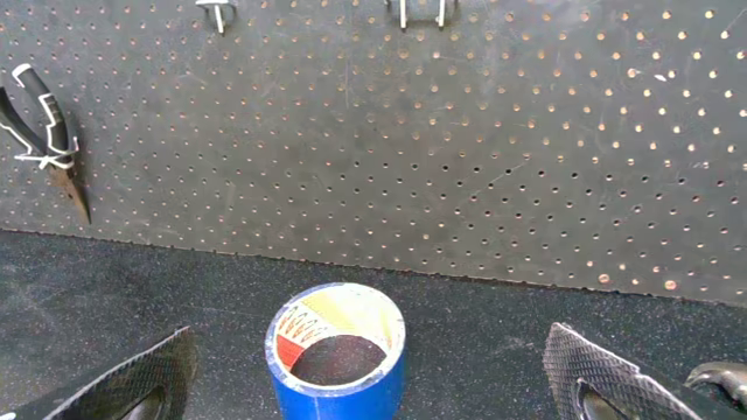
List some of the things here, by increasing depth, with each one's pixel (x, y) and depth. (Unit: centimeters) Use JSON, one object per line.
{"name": "blue tape roll", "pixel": [328, 309], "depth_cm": 28.8}
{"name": "black pegboard", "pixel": [599, 145], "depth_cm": 29.2}

